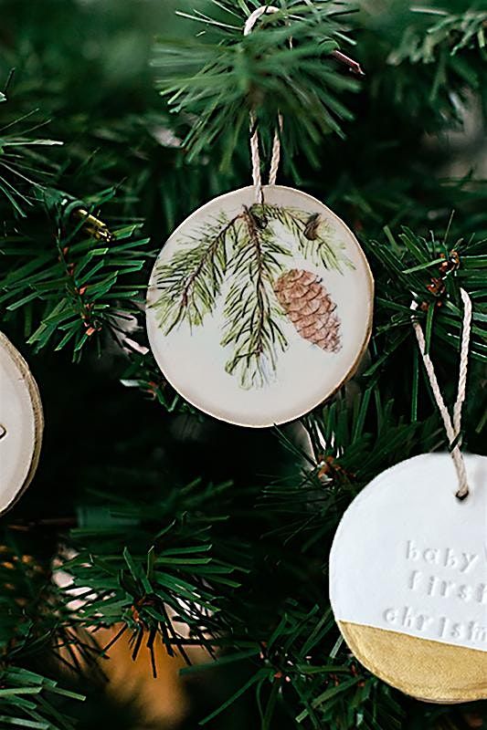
Roughly how far is the ornament with rough edge near [260, 306] from the partially visible ornament near [418, 562] in the actual scene?
1) 4.5 cm
2) 9.6 cm
2
Does the ornament with rough edge near [260, 306] fit in 10 cm of space side to side?
1) No
2) Yes
2
The partially visible ornament near [418, 562] — real length?
1) 8.5 cm
2) 12.7 cm
2
How long do you think the white string loop near [460, 391] is?
1) 27.7 cm
2) 13.5 cm
3) 6.6 cm
4) 3.2 cm
3
